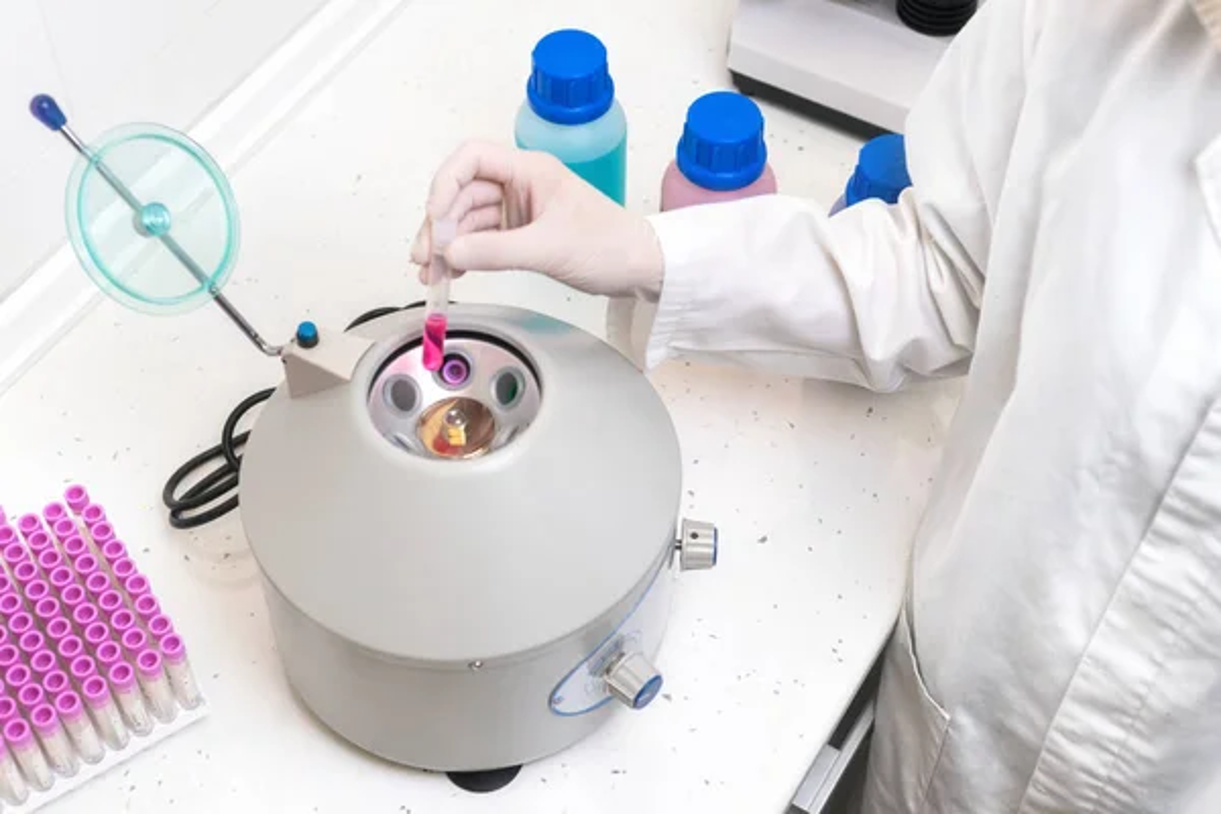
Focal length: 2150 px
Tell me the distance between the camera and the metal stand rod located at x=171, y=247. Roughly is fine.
4 feet or so.

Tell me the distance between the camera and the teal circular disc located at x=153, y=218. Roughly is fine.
4 feet or so.

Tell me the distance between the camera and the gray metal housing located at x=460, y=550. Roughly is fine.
4 feet or so.

